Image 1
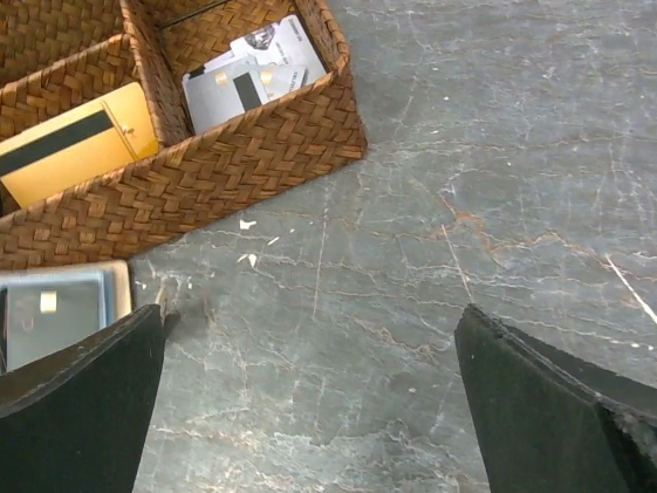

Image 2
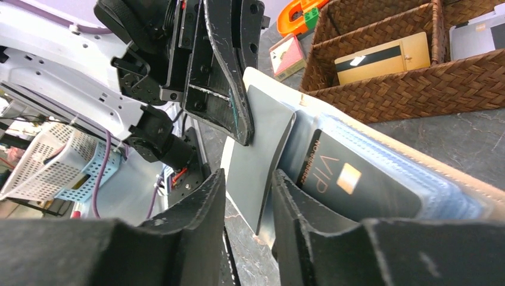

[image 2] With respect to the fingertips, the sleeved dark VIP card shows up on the right side of the frame.
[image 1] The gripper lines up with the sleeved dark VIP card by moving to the left.
